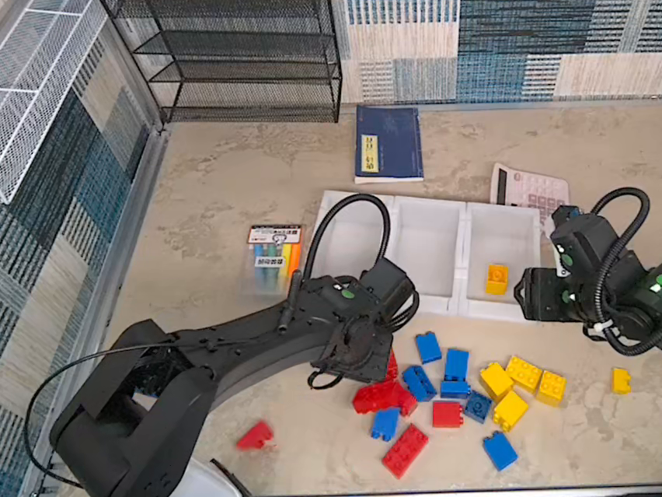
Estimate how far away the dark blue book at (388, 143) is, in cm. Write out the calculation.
Endpoints: (356, 143), (421, 143)
Actual span ≈ 12.7 cm
Apparent span = 421 − 356 = 65 px
Focal length ≈ 590 px
Depth = focal length × actual span ÷ apparent span = 590 × 12.7 ÷ 65 = 115.3 cm
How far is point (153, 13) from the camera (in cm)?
103.4
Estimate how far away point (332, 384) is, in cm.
73.8
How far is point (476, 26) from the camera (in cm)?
112.6
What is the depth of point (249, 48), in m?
1.15
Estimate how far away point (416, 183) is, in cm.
111.0
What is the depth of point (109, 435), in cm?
45.0
